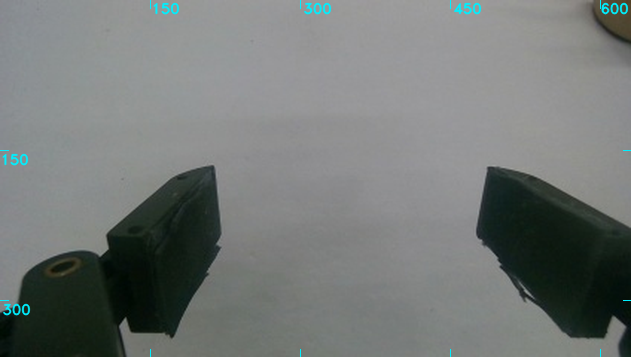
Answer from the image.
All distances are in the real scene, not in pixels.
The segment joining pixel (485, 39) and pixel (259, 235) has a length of 209 mm.
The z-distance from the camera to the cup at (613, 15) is 236 mm.
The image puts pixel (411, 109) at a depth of 183 mm.
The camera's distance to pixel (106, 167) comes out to 146 mm.
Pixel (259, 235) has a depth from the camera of 135 mm.
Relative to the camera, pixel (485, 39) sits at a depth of 226 mm.
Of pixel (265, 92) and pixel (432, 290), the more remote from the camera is pixel (265, 92).
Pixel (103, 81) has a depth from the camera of 173 mm.
